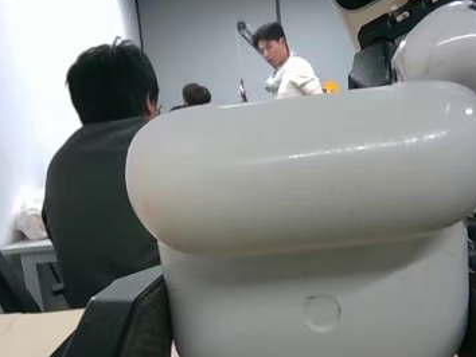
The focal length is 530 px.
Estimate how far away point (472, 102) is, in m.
0.08
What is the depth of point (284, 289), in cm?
8.4
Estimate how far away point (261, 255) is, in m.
0.08
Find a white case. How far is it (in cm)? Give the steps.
Pixel: (319, 250)
Edges: (163, 264), (464, 226)
Span in the image = sqrt((464 - 163)**2 + (264 - 226)**2) = 303 px
Real span ~ 5.0 cm
Distance from the camera = focal length * real span / span in the image = 530 * 5.0 / 303 = 8.7 cm
